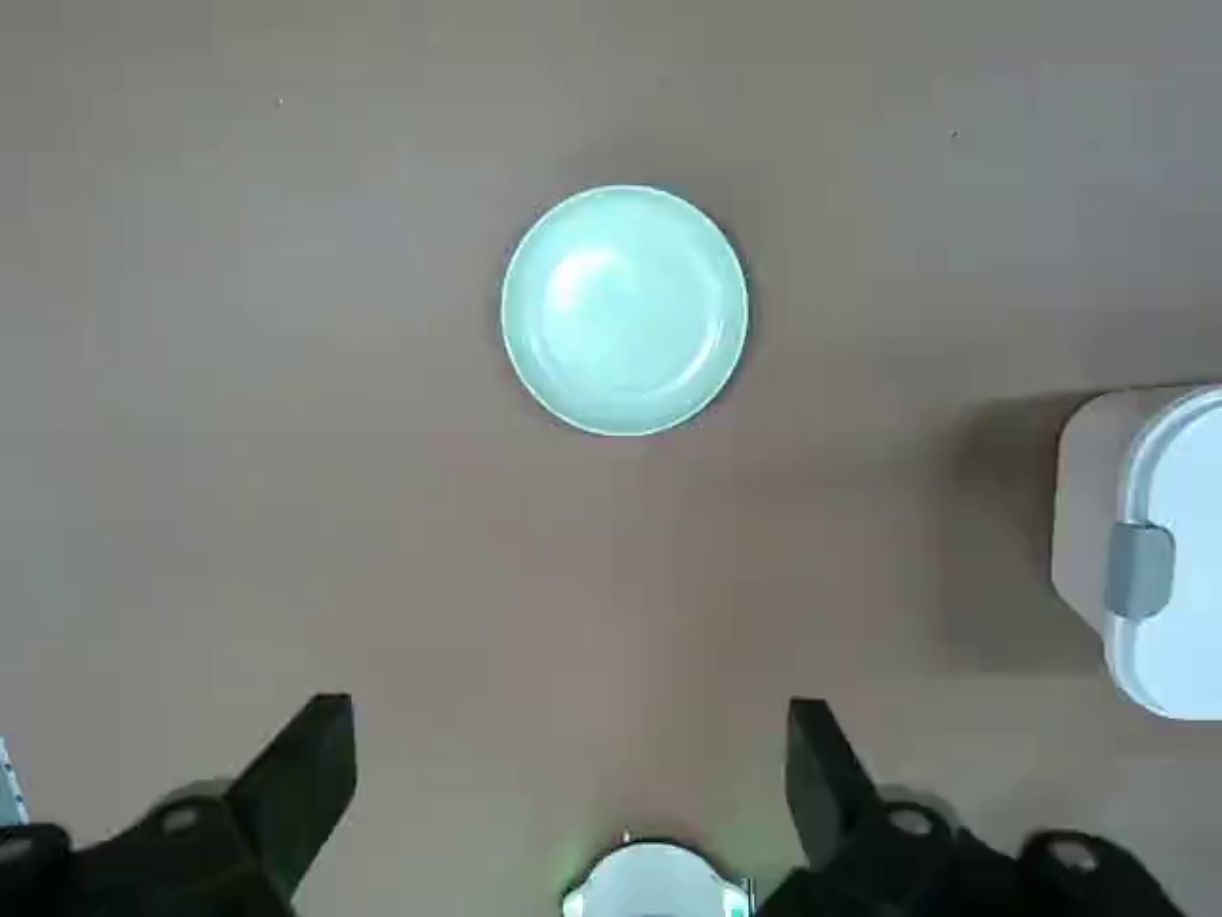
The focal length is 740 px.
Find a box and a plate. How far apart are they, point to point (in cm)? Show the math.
Box: pixel (1146, 554), depth: about 48.6 cm
Plate: pixel (625, 312), depth: about 61.7 cm
Offset in the image plane: about 39.1 cm
Depth offset = 61.7 - 48.6 = 13.1 cm
Distance = sqrt(offset in the image plane^2 + depth offset^2) = sqrt(39.1^2 + 13.1^2) = 41.2 cm
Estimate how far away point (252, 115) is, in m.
0.61
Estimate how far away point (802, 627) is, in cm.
68.0
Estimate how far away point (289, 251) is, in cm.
62.9
